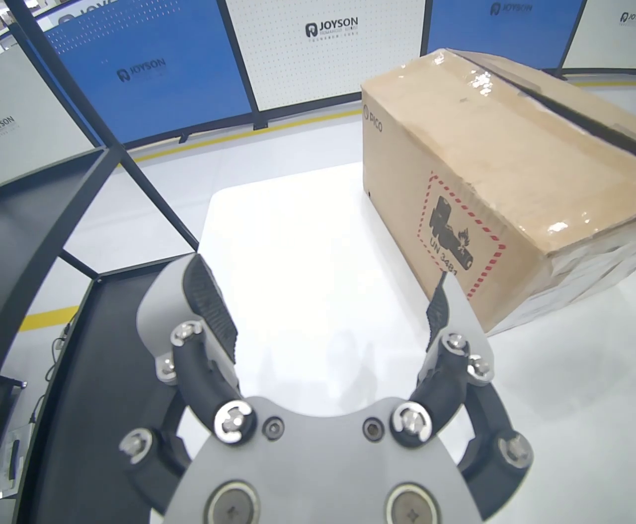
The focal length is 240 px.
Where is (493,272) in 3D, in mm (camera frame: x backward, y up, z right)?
(-175, -9, 127)

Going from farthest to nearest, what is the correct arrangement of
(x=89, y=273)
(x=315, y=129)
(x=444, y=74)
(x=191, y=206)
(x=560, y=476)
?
(x=315, y=129), (x=191, y=206), (x=89, y=273), (x=444, y=74), (x=560, y=476)

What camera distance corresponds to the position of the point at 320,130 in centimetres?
190.6

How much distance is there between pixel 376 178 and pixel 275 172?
4.765 ft

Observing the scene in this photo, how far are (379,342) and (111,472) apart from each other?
24.11 inches

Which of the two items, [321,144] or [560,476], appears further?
[321,144]

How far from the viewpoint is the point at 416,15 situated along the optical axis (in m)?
1.630

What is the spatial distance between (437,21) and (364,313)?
2.479 metres

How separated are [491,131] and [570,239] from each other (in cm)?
11.2

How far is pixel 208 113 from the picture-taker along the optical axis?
193.6 cm

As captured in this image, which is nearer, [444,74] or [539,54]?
[444,74]

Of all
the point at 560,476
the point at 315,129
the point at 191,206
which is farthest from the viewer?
the point at 315,129

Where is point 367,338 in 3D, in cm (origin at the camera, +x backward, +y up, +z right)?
(-27.1, -8.8, 5.0)

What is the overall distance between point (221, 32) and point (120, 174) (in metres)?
1.333

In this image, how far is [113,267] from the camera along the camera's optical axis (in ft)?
4.099

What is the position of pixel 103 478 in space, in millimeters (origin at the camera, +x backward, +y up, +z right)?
(-418, -433, -441)

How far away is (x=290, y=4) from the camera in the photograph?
1.506 m

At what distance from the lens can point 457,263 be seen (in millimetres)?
212

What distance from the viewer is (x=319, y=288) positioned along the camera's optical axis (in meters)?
0.318

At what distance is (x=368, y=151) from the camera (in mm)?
333

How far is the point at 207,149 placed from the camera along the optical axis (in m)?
1.956

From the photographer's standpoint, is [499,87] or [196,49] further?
[196,49]

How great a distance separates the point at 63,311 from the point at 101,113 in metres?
1.658
